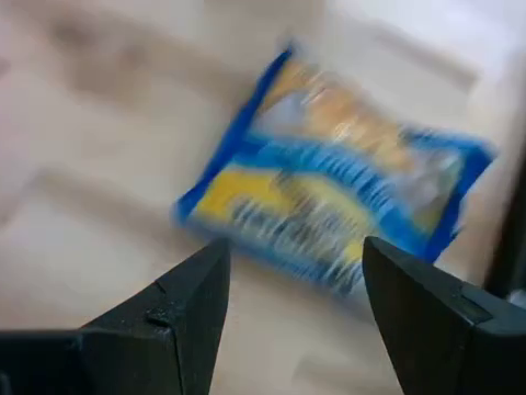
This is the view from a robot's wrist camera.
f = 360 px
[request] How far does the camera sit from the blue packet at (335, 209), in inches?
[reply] 7.5 inches
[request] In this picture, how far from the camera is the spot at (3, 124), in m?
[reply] 0.218 meters
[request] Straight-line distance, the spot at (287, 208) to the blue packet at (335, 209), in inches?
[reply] 1.0 inches
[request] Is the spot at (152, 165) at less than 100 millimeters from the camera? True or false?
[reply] false
